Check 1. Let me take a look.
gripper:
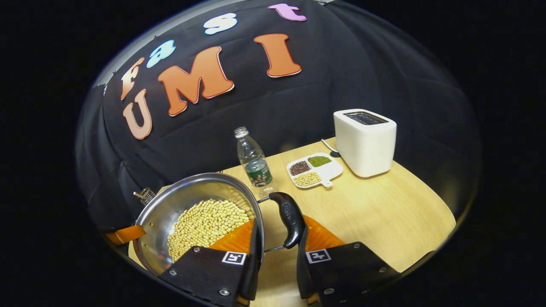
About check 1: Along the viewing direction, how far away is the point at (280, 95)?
about 0.576 meters
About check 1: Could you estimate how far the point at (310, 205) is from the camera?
about 0.316 meters
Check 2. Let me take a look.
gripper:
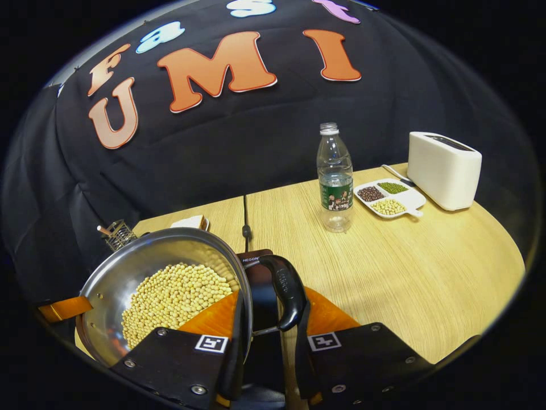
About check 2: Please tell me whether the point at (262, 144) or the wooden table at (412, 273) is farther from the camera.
the point at (262, 144)
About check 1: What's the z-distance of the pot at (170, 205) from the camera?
about 0.193 meters
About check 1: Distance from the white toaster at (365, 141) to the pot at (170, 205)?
about 0.449 meters
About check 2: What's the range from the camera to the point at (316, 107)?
about 0.521 meters
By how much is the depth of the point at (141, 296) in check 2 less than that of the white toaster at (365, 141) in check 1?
0.099 meters
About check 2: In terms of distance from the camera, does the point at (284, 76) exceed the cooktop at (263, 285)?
yes
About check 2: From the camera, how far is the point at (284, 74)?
about 0.444 meters
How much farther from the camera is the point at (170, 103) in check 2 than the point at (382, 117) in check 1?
0.152 meters
